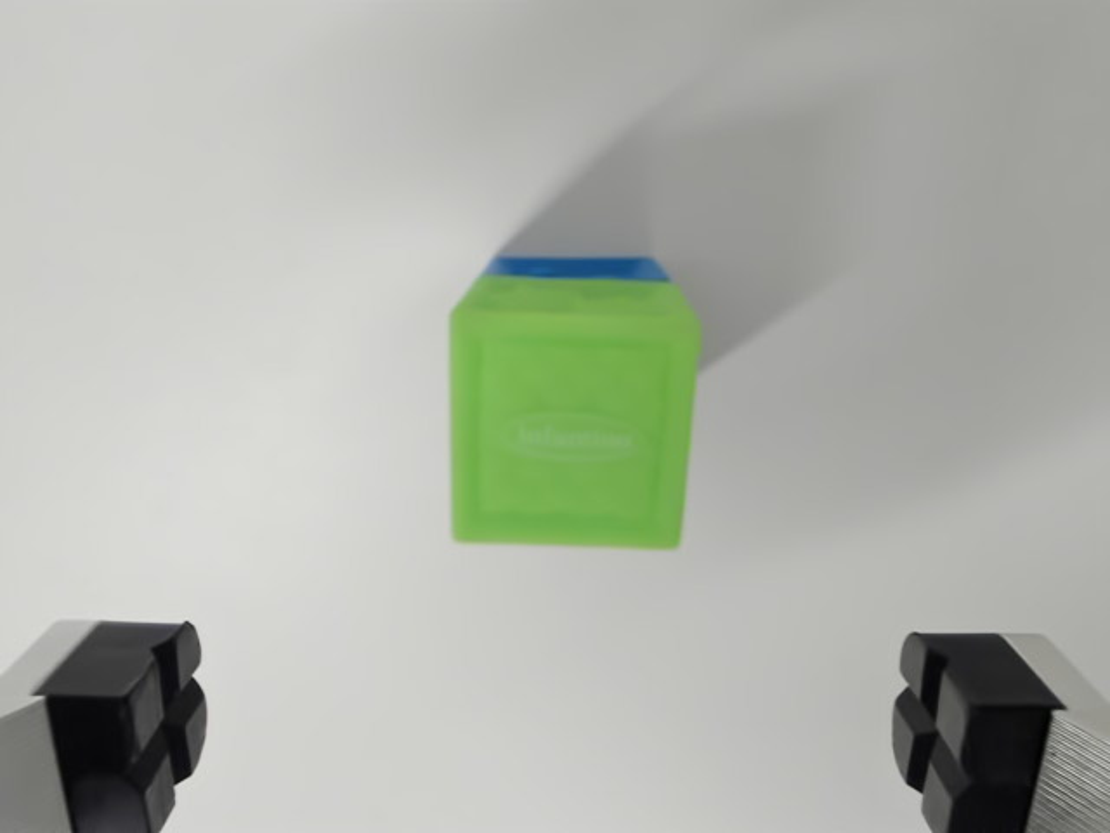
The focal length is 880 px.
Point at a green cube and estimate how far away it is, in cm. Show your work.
Pixel: (576, 351)
Endpoints: (451, 403), (691, 403)
Span in pixels = 691 − 451 = 240 px
Physical span ≈ 5.3 cm
Depth = focal length × physical span ÷ span in pixels = 880 × 5.3 ÷ 240 = 19.4 cm
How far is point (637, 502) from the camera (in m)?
0.20
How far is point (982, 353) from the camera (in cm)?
29.4
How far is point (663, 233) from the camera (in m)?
0.28
